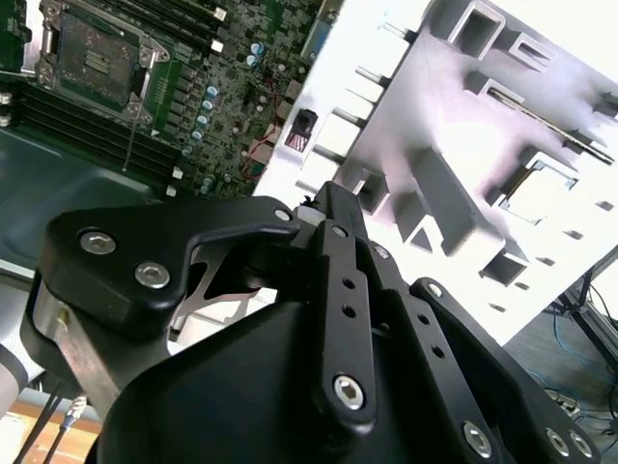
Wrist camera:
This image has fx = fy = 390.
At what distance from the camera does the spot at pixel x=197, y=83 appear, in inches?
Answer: It's roughly 12.2 inches from the lens.
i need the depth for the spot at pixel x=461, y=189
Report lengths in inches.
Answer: 11.1 inches.
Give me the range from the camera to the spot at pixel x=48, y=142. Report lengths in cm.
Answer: I'd say 34.1 centimeters.
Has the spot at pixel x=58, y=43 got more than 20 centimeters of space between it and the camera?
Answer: Yes
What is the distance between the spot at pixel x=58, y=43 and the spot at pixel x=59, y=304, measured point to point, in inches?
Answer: approx 12.2 inches
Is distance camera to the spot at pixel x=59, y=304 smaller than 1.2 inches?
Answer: No
